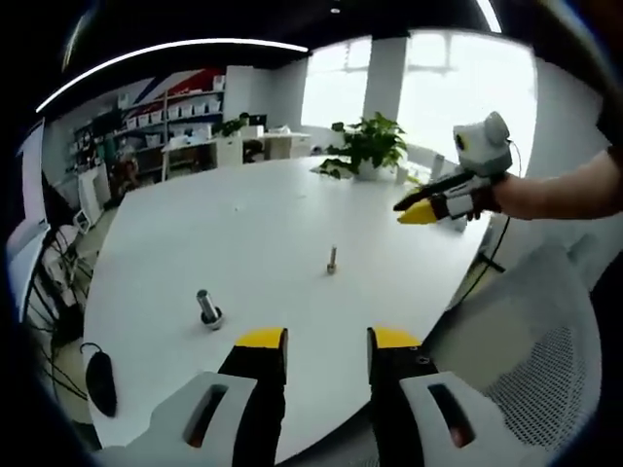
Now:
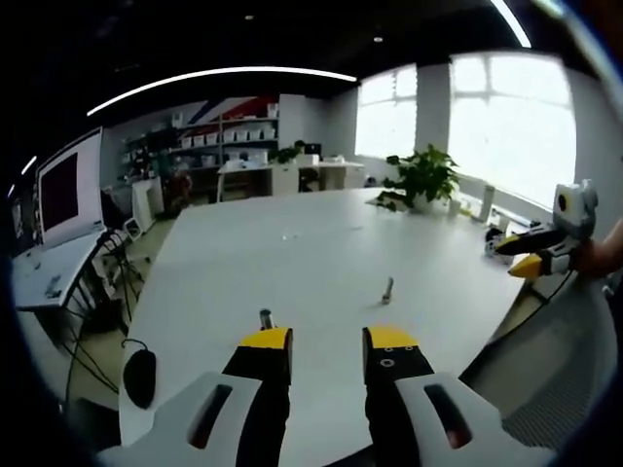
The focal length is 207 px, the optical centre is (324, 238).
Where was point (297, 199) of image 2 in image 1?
[241, 172]
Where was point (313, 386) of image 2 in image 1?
hidden
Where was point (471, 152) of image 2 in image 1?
[422, 122]
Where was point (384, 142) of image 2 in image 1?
[332, 112]
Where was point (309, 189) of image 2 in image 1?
[253, 160]
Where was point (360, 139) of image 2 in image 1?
[307, 109]
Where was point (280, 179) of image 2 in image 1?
[224, 153]
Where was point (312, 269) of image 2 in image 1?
[254, 242]
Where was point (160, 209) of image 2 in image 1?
[107, 198]
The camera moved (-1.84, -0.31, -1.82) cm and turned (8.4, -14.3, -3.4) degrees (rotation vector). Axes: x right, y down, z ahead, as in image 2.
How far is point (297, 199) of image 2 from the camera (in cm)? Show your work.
In image 1: (241, 172)
Lens distortion: too large to triangulate
Depth ≈ 112.3 cm
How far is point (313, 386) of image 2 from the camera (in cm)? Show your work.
In image 1: hidden, so can't triangulate
Depth ≈ 23.6 cm
